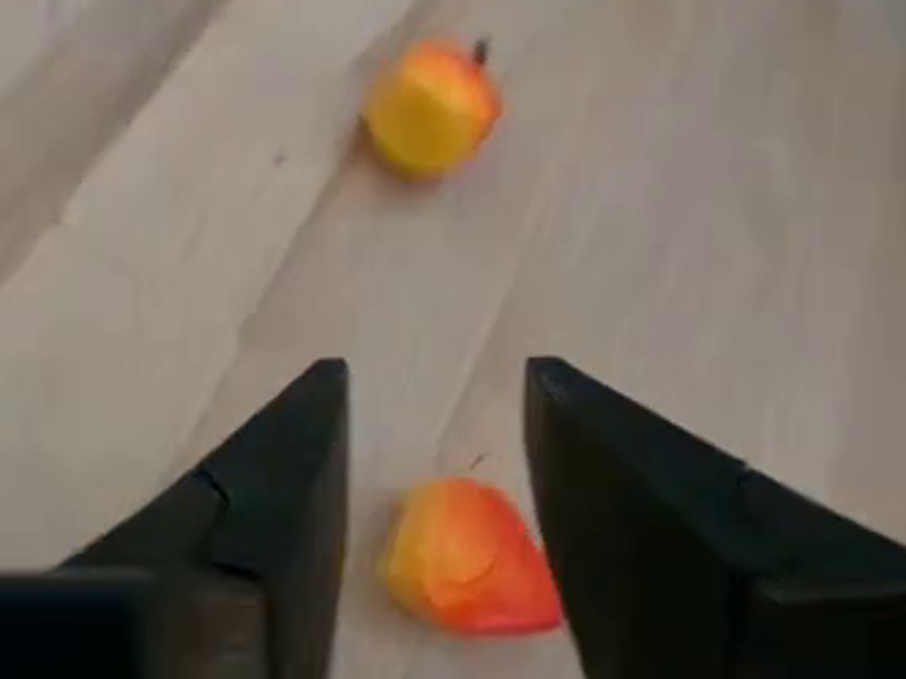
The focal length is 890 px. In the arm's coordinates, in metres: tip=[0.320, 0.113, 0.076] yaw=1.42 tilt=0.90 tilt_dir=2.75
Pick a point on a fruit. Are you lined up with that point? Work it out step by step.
Fruit: at (432, 113)
Where the gripper would land if lowered straight down: (287, 522)
Error right in the image ≈ 0.023 m
Error up in the image ≈ 0.086 m
Image right, in the arm's axes = (cos(yaw), sin(yaw)) = (cos(1.42), sin(1.42)) = (0.150, 0.989)
Image up, in the arm's axes = (-sin(yaw), cos(yaw)) = (-0.989, 0.150)
Move = error right × image right + error up × image up = 0.023 × (0.150, 0.989) + 0.086 × (-0.989, 0.150) = (-0.082, 0.036) m
Goal = tip + move = (0.320, 0.113) + (-0.082, 0.036) = (0.238, 0.149) m
Distance to move = √((-0.082)² + 0.036²) = 0.090 m
Lined up (within 0.02 m)? 0.090 ≥ 0.02, so no
